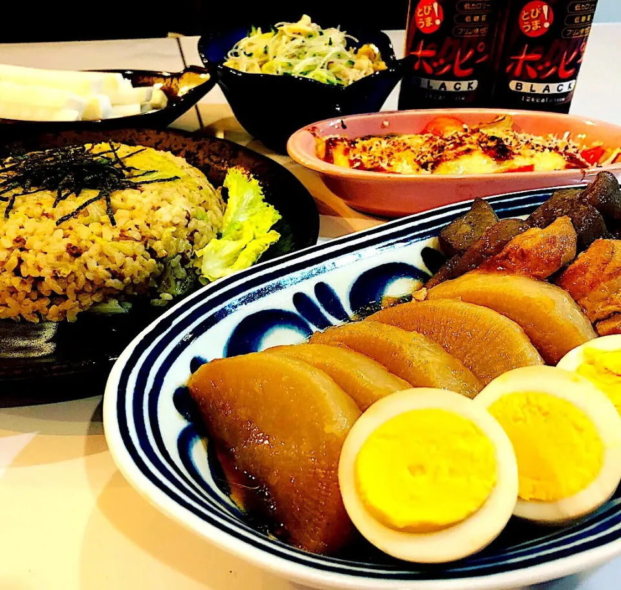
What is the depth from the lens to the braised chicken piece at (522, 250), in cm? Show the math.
Edge pixels: (485, 273), (566, 216)
True size parallel to the image plane ~ 4.1 cm
Size in the image = sqrt((566 - 485)**2 + (273 - 216)**2) = 99 px
Focal length ~ 810 px
Depth = focal length * true size / size in the image = 810 * 4.1 / 99 = 33.5 cm
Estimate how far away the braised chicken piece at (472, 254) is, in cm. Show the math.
Edge pixels: (427, 289), (518, 218)
True size parallel to the image plane ~ 5.1 cm
Size in the image = sqrt((518 - 427)**2 + (289 - 218)**2) = 115 px
Depth = focal length * true size / size in the image = 810 * 5.1 / 115 = 35.9 cm
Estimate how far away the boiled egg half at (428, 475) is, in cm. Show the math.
Edge pixels: (338, 475), (518, 475)
True size parallel to the image plane ~ 5.6 cm
Size in the image = 518 - 338 = 180 px
Depth = focal length * true size / size in the image = 810 * 5.6 / 180 = 25.2 cm
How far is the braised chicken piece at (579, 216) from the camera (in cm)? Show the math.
Edge pixels: (550, 196), (588, 246)
True size parallel to the image plane ~ 2.8 cm
Size in the image = sqrt((588 - 550)**2 + (246 - 196)**2) = 63 px
Depth = focal length * true size / size in the image = 810 * 2.8 / 63 = 36.0 cm
